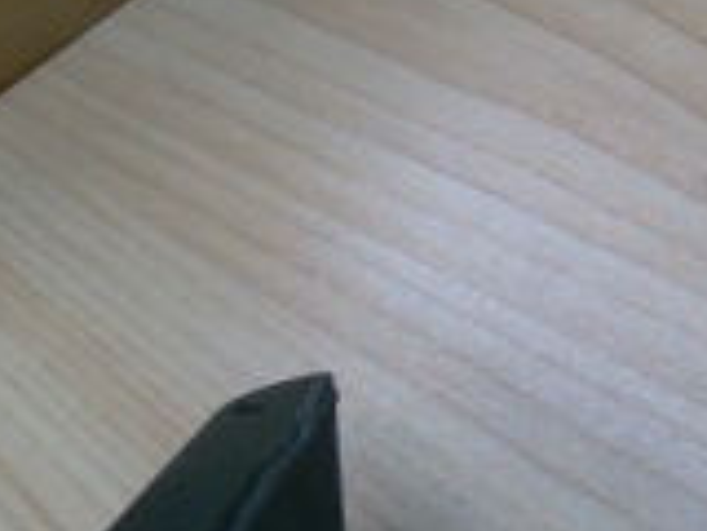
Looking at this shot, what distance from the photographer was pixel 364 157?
14.1 centimetres

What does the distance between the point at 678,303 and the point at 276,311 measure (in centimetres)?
5.1

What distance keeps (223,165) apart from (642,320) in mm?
63

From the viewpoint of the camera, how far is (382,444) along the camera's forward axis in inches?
4.45

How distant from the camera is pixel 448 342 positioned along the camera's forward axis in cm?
12.0

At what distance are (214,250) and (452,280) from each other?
32 millimetres

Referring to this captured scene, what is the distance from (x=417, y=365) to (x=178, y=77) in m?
0.064

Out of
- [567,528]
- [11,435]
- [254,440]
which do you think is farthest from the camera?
[11,435]

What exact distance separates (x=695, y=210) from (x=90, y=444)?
0.082m

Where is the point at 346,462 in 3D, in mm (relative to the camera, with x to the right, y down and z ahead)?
(-1, 23, 113)

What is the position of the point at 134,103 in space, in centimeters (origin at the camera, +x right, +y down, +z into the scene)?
(-3.1, -2.3, 15.5)

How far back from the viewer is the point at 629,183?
0.130 metres

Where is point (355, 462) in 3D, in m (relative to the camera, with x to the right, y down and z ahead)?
(0.000, 0.023, 0.112)

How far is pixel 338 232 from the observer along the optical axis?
5.24 inches

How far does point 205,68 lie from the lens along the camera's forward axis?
15.7 cm

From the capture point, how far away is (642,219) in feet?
0.412

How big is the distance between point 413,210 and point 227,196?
2.6 cm

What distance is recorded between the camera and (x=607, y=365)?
113mm

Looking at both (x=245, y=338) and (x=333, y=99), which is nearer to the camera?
(x=245, y=338)

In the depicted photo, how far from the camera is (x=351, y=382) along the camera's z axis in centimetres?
11.9

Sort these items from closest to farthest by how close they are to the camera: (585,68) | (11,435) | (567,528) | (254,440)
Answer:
(254,440), (567,528), (11,435), (585,68)

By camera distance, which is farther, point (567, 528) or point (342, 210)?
point (342, 210)

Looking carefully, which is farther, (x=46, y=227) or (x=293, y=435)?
(x=46, y=227)
